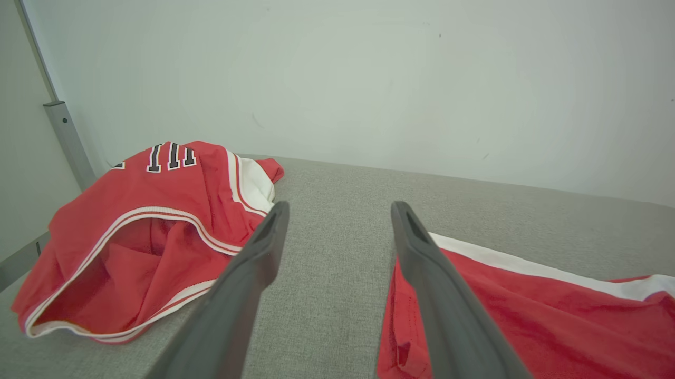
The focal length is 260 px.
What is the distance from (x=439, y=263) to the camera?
72mm

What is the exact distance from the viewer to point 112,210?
0.21 metres

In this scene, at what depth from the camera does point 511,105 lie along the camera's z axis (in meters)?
0.56

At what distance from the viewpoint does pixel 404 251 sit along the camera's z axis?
0.269 ft

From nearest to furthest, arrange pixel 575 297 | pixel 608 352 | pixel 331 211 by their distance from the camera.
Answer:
pixel 608 352, pixel 575 297, pixel 331 211

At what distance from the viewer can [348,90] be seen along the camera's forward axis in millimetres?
571

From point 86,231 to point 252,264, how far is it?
0.21 m

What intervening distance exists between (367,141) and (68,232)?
53.0 cm

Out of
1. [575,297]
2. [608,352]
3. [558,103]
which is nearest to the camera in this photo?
[608,352]

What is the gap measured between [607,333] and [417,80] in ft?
1.63

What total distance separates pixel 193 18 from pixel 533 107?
75.3cm

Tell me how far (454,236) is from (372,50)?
41.3 cm

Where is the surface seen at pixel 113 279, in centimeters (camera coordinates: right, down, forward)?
(-17.5, 7.8, 19.8)

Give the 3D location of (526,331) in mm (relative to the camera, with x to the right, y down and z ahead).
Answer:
(150, 119, 196)

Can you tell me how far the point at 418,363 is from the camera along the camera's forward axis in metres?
0.17

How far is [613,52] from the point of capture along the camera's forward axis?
490 mm

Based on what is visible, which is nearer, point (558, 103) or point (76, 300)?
point (76, 300)

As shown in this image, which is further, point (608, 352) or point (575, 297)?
point (575, 297)

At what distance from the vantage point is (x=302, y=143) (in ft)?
2.09

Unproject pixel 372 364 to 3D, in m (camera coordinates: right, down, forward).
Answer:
(0.026, 0.131, 0.180)

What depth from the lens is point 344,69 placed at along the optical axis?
1.814ft

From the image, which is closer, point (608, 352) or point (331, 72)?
point (608, 352)

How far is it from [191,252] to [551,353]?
0.984 ft
